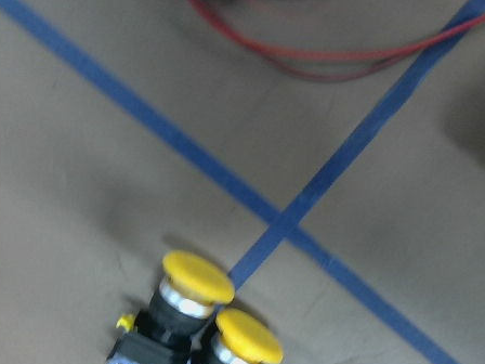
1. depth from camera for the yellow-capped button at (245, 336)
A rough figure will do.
24 cm
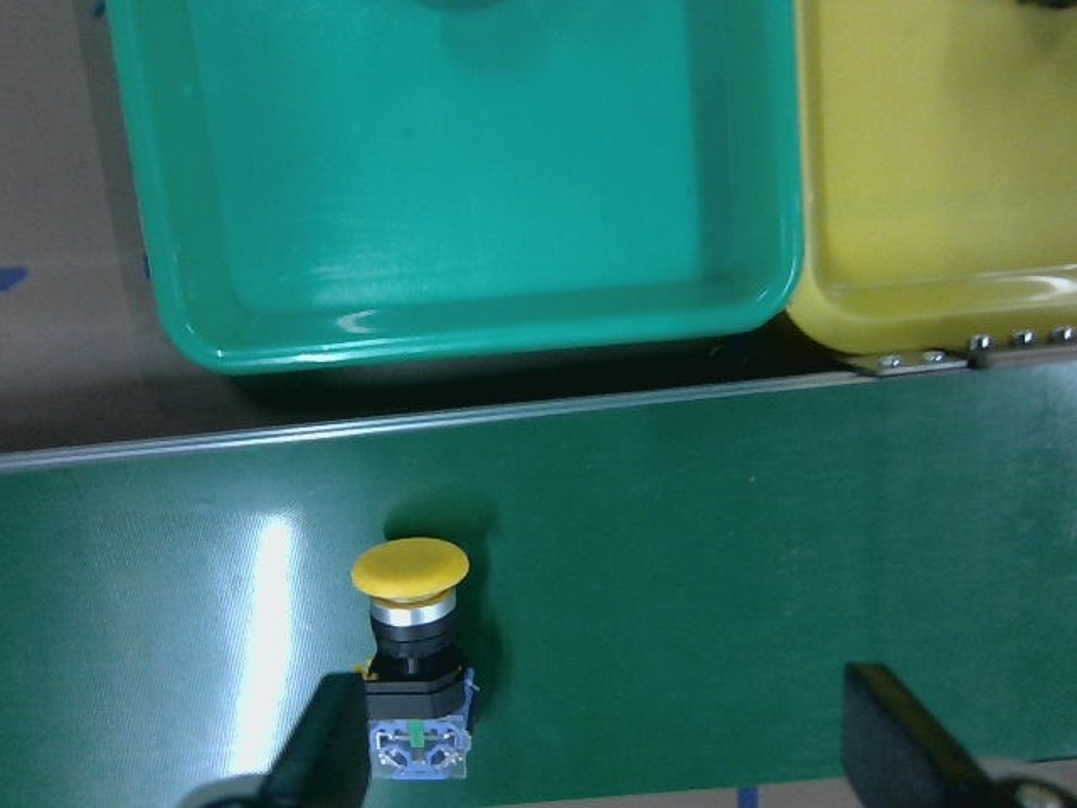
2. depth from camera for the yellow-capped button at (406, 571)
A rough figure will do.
26 cm
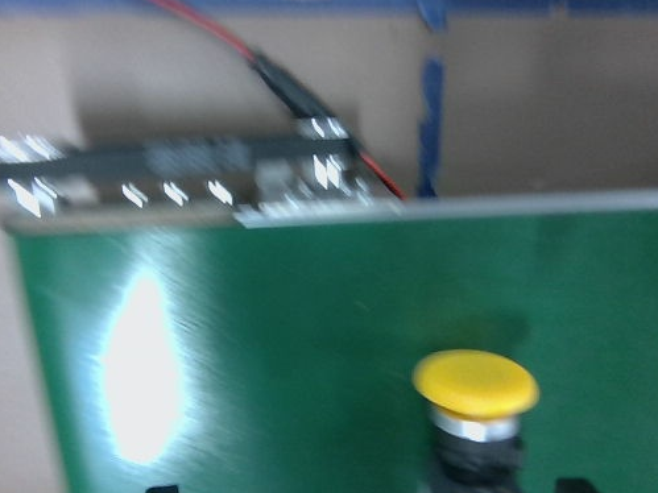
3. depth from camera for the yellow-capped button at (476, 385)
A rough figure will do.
21 cm
